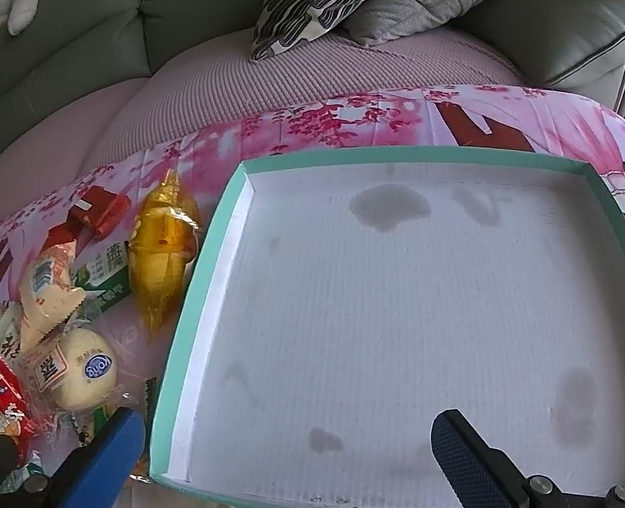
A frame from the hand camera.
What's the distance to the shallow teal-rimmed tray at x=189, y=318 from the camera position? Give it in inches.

Somewhere near 7.5 in.

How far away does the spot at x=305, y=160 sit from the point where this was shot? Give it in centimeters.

It's roughly 26.5 cm from the lens.

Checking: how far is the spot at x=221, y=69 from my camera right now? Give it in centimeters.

Somewhere near 50.5 cm.

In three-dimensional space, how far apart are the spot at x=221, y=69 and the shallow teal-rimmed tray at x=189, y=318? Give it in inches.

Roughly 18.7 in in a straight line.

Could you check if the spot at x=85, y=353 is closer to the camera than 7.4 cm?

No.

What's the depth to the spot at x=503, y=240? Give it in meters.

Looks like 0.215 m.

